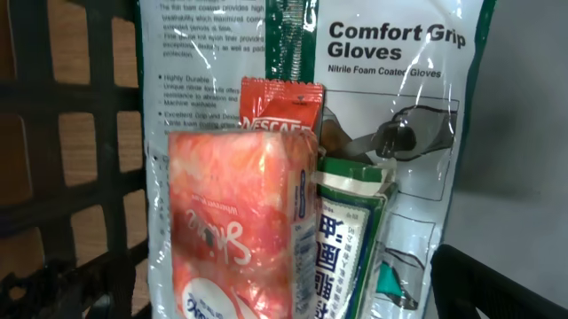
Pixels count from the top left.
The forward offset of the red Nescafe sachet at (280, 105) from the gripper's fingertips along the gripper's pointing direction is 4.5 cm.
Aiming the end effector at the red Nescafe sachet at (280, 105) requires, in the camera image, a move up.
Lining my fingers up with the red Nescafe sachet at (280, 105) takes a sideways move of 0.1 cm left.
